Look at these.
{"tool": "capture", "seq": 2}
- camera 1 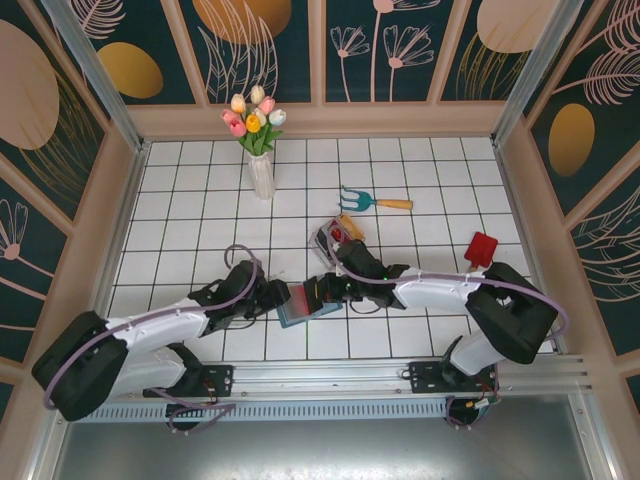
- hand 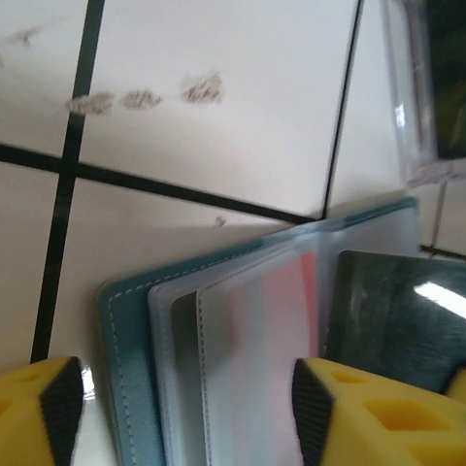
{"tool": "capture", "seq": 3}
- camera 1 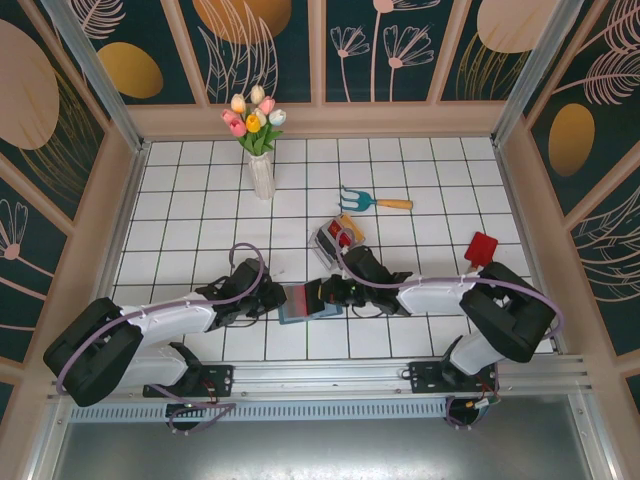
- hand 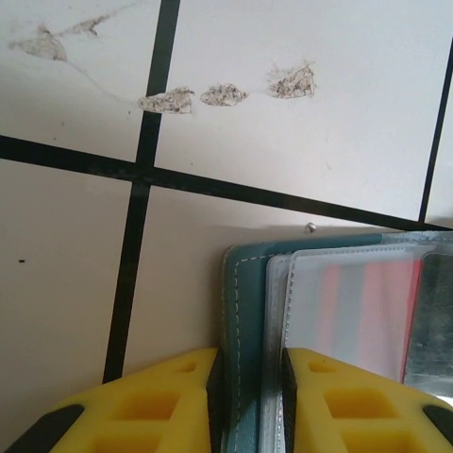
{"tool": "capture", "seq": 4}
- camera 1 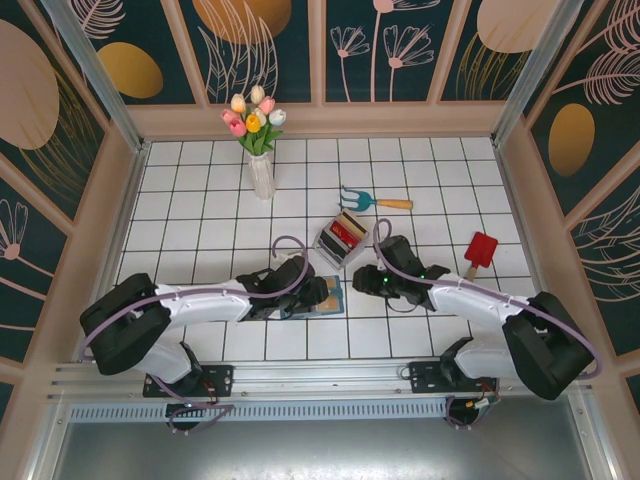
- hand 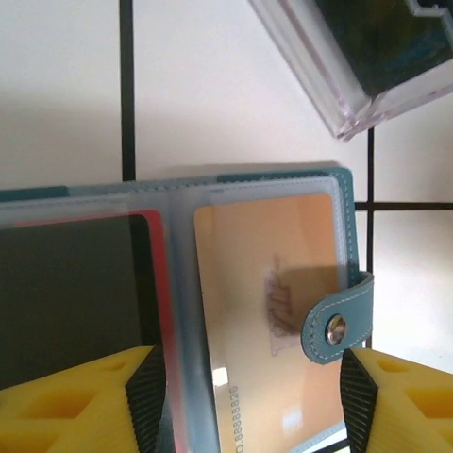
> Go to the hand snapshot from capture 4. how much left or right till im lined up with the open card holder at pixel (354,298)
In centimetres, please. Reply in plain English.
The side-to-side move that centers the gripper on the open card holder at pixel (354,298) is 3cm right.
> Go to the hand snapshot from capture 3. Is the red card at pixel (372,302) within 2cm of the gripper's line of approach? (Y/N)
N
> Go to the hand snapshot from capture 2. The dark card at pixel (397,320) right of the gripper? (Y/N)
Y
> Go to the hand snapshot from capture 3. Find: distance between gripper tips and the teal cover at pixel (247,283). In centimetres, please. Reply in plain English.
Measured at the fingertips, my distance to the teal cover at pixel (247,283) is 2cm.
